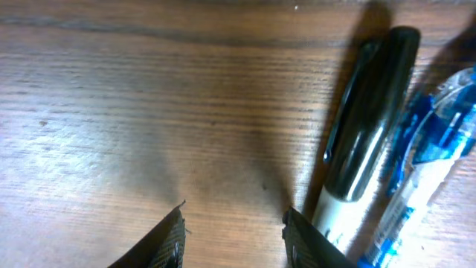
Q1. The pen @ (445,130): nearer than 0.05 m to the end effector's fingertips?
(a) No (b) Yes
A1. a

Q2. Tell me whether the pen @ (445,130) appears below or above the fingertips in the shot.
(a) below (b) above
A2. b

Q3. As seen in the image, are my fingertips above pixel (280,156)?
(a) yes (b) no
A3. b

